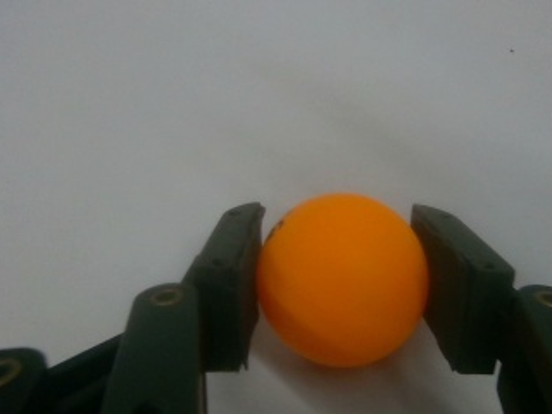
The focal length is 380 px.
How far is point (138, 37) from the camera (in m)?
0.165
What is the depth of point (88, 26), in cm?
16.7
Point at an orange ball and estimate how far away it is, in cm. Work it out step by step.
Position in the image: (344, 275)
Edge pixels: (282, 219), (404, 341)
Size in the image = sqrt((404 - 282)^2 + (341 - 219)^2) = 173 px
Actual size: about 3.6 cm
Depth = focal length * actual size / size in the image = 380 * 3.6 / 173 = 7.9 cm
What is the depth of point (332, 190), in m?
0.130
